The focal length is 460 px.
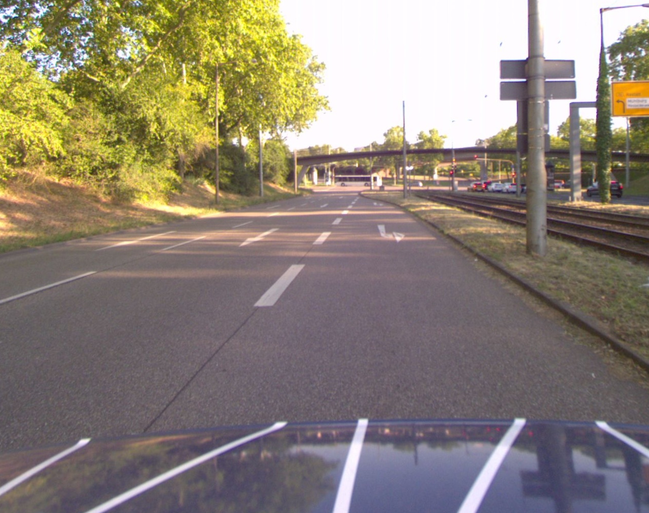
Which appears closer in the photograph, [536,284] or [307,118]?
[536,284]

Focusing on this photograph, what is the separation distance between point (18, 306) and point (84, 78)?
24.4 meters

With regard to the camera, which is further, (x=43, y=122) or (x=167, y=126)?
(x=167, y=126)

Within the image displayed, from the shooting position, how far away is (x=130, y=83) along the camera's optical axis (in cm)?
2559

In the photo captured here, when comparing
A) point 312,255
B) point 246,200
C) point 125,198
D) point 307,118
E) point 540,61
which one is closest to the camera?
point 540,61

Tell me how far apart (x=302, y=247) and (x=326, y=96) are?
203 feet

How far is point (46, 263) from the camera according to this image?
11.6 meters

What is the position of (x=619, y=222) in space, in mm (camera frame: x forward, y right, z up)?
(16529, 11075, 1256)

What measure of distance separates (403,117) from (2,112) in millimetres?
27501

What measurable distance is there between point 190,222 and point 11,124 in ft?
27.4

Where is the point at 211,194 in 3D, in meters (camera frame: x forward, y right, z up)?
(38.19, -9.11, 5.16)

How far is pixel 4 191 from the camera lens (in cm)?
1887

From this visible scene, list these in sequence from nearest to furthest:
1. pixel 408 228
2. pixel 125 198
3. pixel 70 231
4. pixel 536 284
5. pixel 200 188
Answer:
pixel 536 284
pixel 408 228
pixel 70 231
pixel 125 198
pixel 200 188

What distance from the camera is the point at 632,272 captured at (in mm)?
7825

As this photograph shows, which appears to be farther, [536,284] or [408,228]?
[408,228]

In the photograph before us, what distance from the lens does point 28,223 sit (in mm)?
17037

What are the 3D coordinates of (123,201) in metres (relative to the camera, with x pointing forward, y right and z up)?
(24.31, -10.10, 2.88)

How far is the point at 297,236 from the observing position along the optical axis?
14.9 m

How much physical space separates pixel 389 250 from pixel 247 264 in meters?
3.40

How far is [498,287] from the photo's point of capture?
692cm

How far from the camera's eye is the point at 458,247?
1069 centimetres

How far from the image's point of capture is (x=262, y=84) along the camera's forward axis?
143 feet

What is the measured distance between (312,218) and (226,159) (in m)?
24.7
